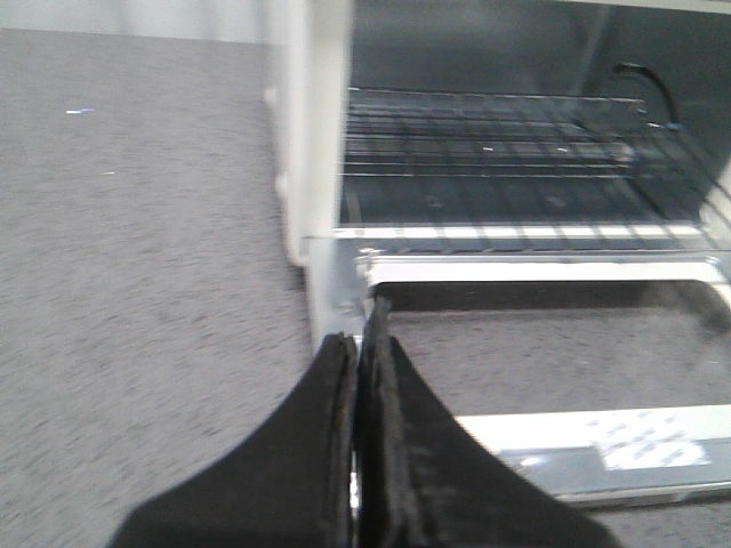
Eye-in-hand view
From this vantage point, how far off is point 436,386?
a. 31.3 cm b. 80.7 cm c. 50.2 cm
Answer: a
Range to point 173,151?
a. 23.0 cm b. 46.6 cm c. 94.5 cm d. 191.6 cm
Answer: b
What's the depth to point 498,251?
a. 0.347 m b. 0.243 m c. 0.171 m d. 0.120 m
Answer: a
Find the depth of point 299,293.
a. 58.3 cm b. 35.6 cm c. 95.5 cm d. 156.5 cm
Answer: b
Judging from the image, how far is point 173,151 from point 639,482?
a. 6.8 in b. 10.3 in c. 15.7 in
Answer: c
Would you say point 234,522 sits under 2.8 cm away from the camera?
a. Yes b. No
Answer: b
